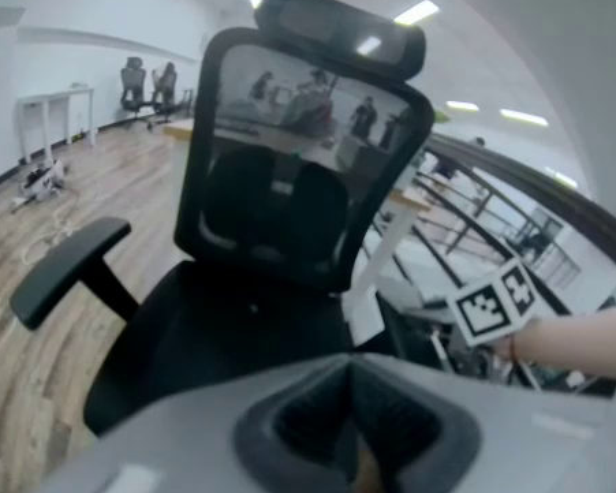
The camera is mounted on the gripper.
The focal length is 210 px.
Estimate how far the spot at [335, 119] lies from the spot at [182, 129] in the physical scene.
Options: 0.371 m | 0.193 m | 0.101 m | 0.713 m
0.371 m
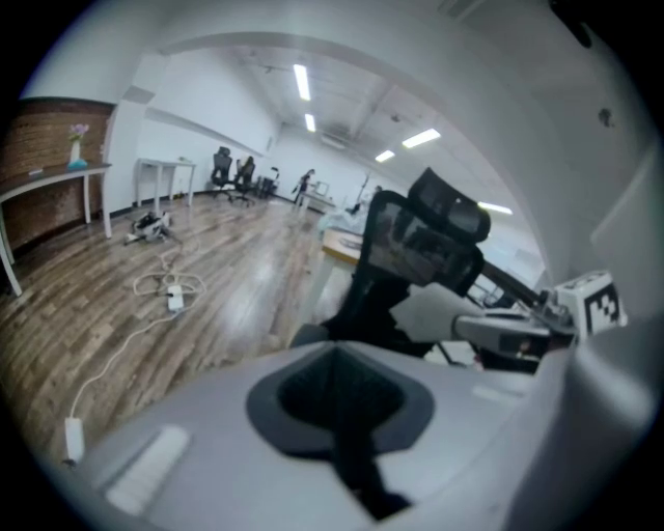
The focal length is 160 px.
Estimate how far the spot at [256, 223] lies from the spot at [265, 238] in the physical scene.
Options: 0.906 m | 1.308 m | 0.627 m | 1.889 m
0.627 m
